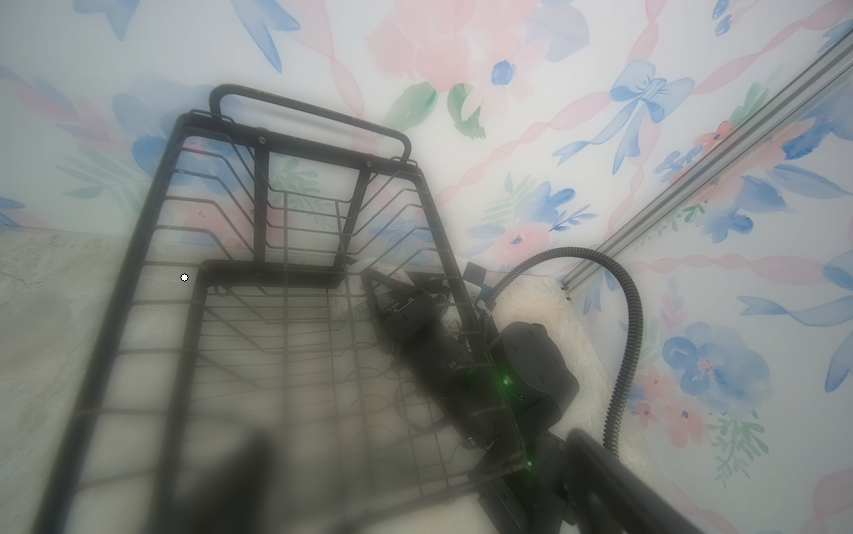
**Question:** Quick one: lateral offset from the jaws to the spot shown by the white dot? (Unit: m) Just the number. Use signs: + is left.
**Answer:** 0.312

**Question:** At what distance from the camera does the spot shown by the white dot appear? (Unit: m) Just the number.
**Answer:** 0.402

